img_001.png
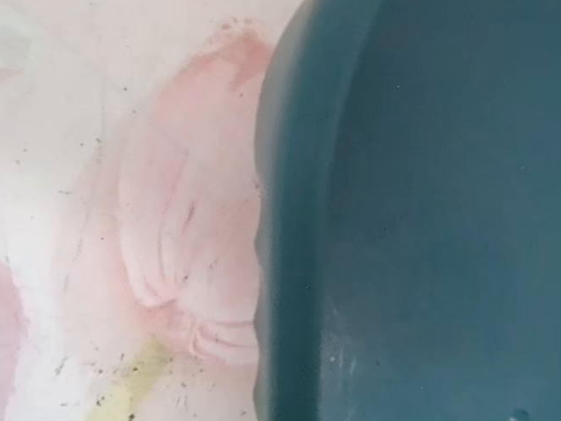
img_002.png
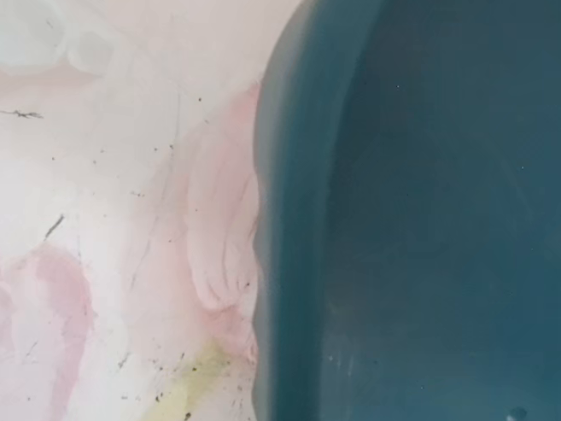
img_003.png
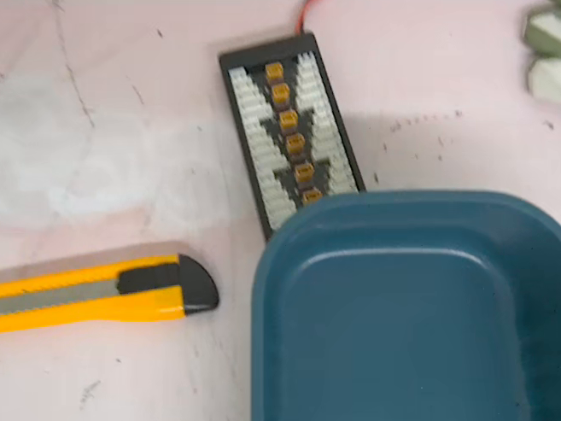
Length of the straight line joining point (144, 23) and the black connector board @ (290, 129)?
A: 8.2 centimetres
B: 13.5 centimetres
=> B
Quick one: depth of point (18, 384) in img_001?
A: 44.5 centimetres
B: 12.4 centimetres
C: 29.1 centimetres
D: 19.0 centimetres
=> D
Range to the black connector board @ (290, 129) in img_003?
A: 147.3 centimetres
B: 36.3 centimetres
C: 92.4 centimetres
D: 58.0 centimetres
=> B
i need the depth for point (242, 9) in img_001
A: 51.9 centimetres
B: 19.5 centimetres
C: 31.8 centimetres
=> B
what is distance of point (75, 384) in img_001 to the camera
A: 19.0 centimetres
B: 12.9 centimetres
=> A
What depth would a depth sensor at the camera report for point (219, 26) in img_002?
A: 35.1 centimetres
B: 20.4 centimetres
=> B
